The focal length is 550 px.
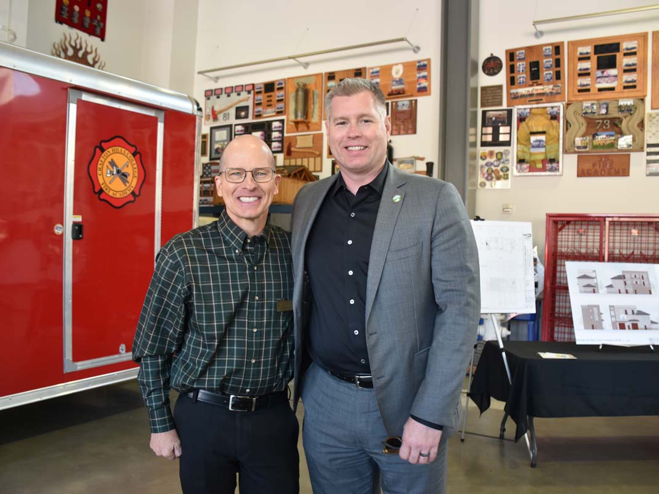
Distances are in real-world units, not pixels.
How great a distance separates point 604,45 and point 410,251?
5538 mm

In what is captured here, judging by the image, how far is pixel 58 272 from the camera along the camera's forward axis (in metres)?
3.51

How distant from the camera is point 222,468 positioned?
5.72 feet

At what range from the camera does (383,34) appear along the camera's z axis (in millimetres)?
7083

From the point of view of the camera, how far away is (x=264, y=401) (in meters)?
1.78

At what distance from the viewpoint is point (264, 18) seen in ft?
26.3

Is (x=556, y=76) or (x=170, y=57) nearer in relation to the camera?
(x=556, y=76)

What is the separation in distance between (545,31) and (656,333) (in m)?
3.82

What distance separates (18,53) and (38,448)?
2.53 meters

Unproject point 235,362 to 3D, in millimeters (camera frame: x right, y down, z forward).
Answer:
(-298, 363, 1719)

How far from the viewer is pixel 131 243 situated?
13.1 ft

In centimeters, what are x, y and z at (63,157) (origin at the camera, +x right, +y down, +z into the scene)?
(-171, -58, 349)

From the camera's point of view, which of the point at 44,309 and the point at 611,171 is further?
the point at 611,171

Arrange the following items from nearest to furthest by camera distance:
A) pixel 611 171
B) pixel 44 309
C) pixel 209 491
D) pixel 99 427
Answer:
pixel 209 491 → pixel 44 309 → pixel 99 427 → pixel 611 171

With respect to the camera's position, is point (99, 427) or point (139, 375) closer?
point (139, 375)

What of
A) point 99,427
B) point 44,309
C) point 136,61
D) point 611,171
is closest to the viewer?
point 44,309

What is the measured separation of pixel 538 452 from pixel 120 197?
346cm

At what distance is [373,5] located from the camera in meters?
7.15

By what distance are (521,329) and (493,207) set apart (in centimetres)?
143

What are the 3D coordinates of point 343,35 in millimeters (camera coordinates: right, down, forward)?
(180, -2838, 7359)

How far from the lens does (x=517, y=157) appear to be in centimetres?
634

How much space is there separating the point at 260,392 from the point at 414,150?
5513 millimetres

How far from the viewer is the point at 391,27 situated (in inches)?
277
